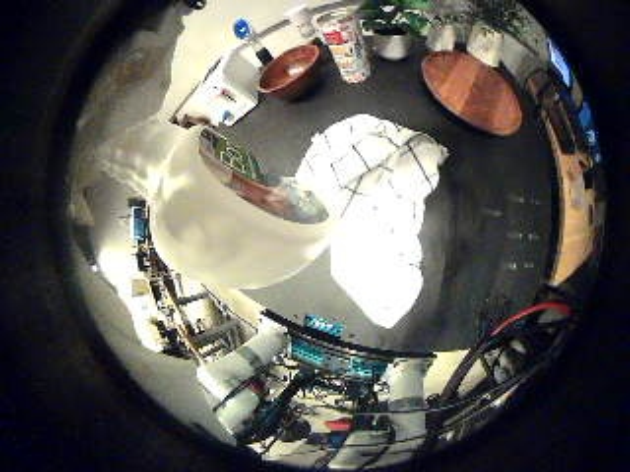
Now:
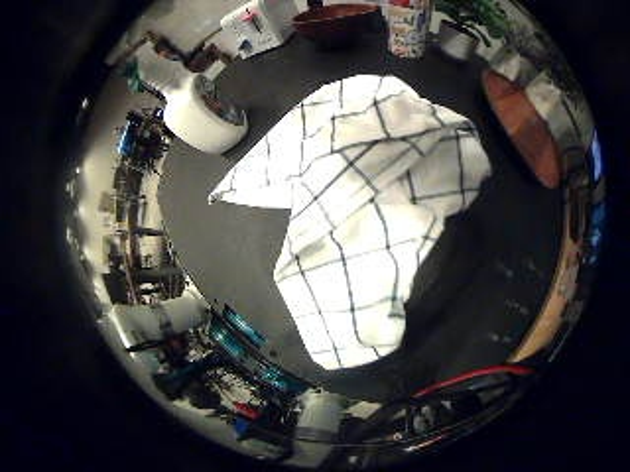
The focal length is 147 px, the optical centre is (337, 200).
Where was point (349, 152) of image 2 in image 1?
[351, 185]
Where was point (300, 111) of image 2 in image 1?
[306, 165]
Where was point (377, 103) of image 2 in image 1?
[354, 146]
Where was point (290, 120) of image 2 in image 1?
[303, 174]
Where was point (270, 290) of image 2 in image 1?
[334, 287]
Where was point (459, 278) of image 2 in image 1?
[455, 232]
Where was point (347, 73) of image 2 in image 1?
[323, 118]
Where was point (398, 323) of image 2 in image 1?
[417, 272]
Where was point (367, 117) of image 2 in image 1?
[352, 158]
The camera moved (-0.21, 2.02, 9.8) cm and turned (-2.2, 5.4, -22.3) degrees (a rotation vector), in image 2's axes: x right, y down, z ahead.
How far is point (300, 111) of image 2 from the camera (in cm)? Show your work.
Same point in image 1: (306, 165)
Lens distortion: too large to triangulate
Estimated depth ≈ 18.5 cm
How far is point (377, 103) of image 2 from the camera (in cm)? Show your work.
Same point in image 1: (354, 146)
Lens distortion: too large to triangulate
Estimated depth ≈ 14.0 cm
